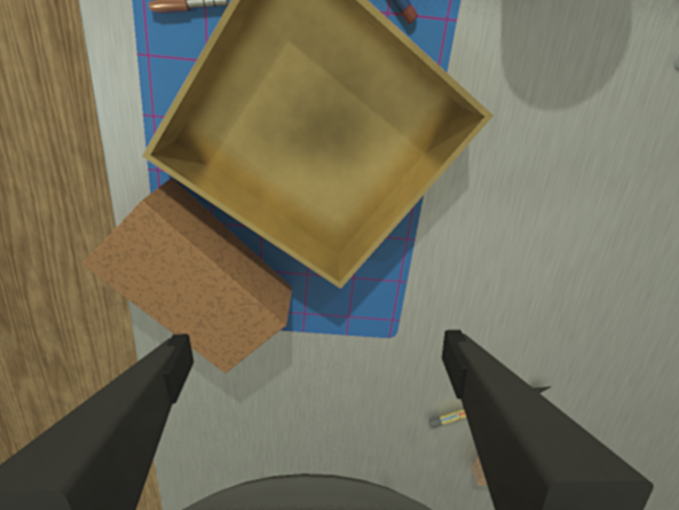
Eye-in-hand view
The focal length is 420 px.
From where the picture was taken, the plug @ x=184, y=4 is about 0.304 m away.
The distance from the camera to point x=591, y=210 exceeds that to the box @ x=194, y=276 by 0.057 m.
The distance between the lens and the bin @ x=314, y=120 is 0.348 m.
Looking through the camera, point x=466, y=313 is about 0.438 m away.
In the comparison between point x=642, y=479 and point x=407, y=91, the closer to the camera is point x=642, y=479.
